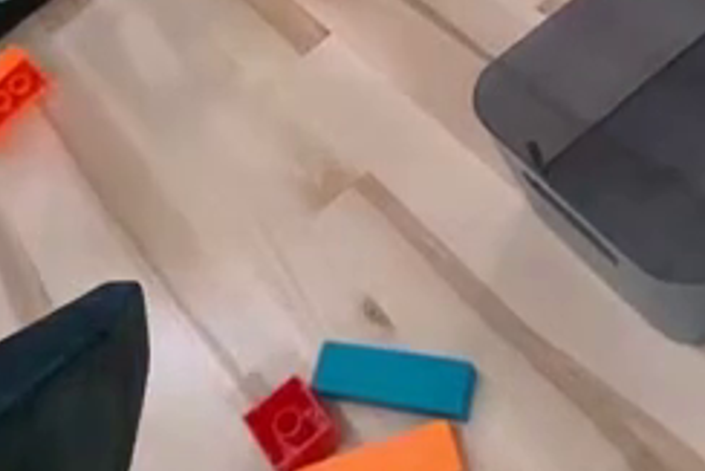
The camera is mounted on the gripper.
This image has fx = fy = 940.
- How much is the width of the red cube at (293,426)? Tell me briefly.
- The estimated width of the red cube at (293,426) is 3.2cm.
